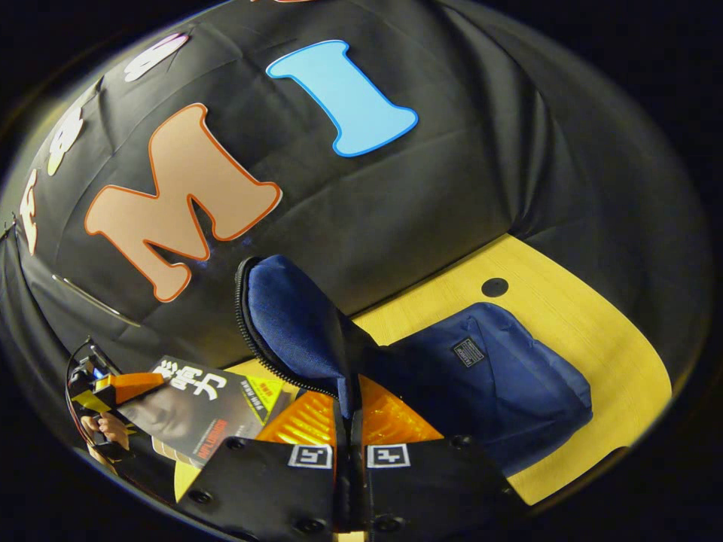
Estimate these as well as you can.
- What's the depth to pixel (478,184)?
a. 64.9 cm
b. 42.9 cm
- b
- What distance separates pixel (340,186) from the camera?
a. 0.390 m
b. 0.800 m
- a
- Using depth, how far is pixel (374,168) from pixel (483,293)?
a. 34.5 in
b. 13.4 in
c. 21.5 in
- b
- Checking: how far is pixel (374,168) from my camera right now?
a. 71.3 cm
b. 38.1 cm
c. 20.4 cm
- b
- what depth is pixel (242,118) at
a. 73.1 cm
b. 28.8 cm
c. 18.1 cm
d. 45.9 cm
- b
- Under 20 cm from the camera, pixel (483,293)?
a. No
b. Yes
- a
